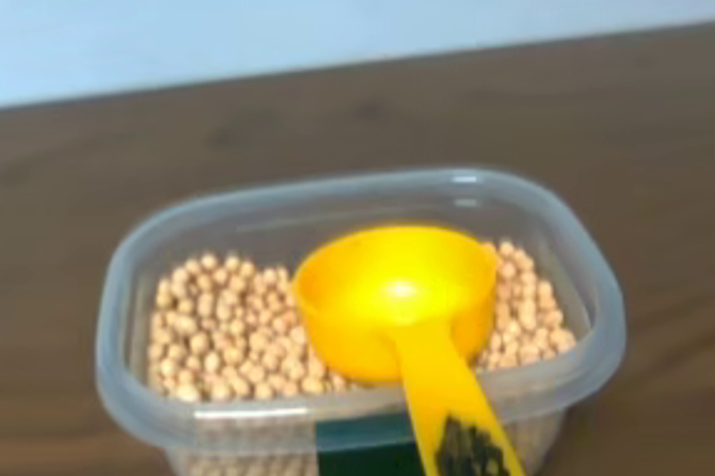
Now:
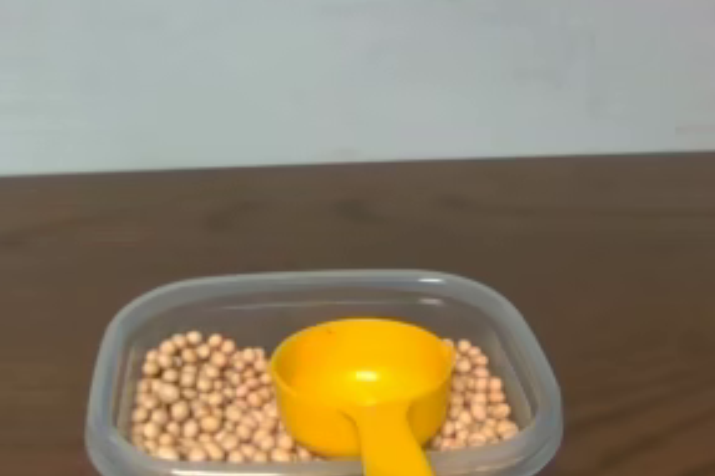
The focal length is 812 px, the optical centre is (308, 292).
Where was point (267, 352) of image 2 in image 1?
[290, 272]
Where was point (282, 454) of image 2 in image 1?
[314, 384]
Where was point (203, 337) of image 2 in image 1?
[218, 261]
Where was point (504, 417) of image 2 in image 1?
[557, 325]
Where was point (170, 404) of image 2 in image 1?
[188, 338]
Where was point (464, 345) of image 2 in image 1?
[507, 248]
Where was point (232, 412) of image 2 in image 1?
[257, 340]
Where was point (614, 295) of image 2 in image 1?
[663, 181]
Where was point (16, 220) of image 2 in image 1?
[16, 152]
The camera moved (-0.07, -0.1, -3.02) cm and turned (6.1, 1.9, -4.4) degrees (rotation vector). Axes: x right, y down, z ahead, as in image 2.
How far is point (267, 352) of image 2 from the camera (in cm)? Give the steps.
Same point in image 1: (290, 272)
Lens distortion: small
Without the rotation = (290, 272) rotated by (-6.1, -1.9, 4.4) degrees = (261, 356)
Disparity in x = 261 − 267 = -6 px, too small to triangulate
Depth ≈ 33.7 cm
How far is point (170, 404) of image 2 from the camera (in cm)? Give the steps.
Same point in image 1: (188, 338)
Lens distortion: small
Without the rotation = (188, 338) rotated by (-6.1, -1.9, 4.4) degrees = (152, 415)
Disparity in x = 152 − 170 = -18 px
Pixels from centre = 152 − 308 = -156 px
Depth = (focal length × move right − pixels from centre × move ahead) ÷ disparity = (812 × (-0.07) − (-156) × (-3.02)) ÷ (-18) = (-56.84 − 471.12) ÷ (-18) = -527.96 ÷ (-18) = 29.3 cm
